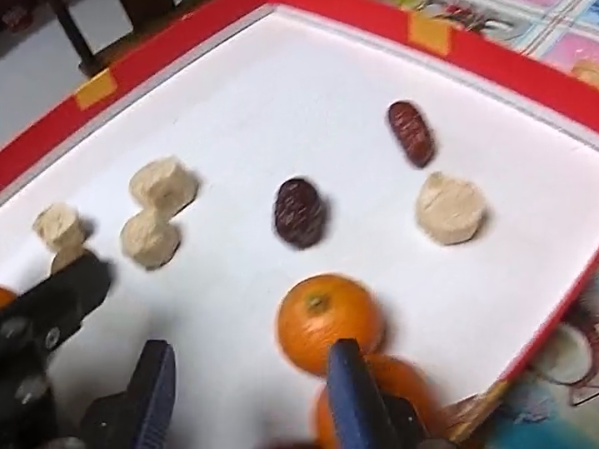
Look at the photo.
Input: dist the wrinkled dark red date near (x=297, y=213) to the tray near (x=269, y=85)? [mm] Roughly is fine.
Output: 109
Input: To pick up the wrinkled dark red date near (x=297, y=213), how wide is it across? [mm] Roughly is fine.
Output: 19
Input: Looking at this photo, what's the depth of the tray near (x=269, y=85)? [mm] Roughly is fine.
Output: 267
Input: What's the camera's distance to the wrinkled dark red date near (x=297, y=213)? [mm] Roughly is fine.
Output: 185
